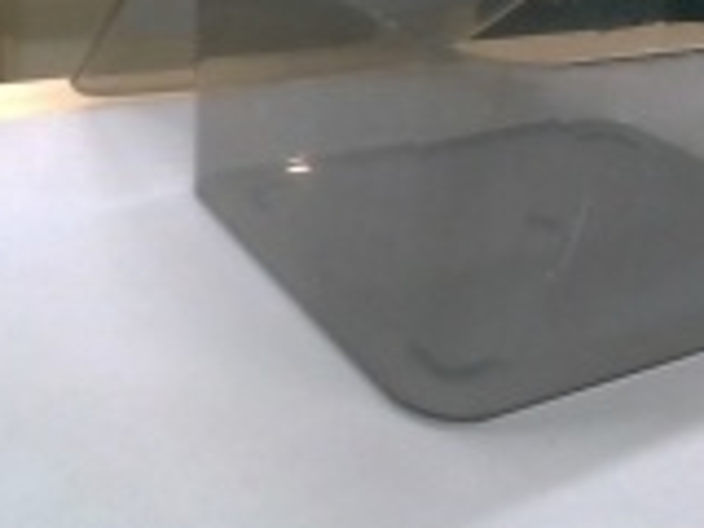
In this image, the depth of the surface at (327, 2) is roughly 24.9 cm.
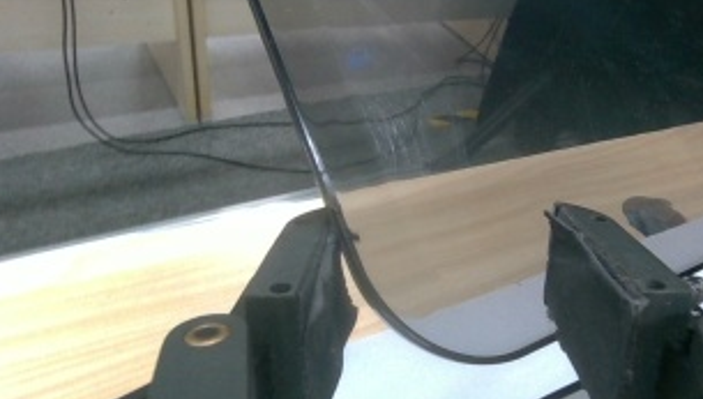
In this image, the depth of the surface at (21, 111) is roughly 135.5 cm.
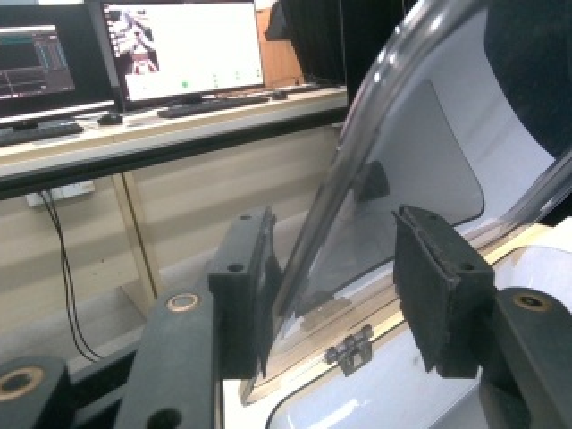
In this image, the depth of the surface at (67, 18) is roughly 131.7 cm.
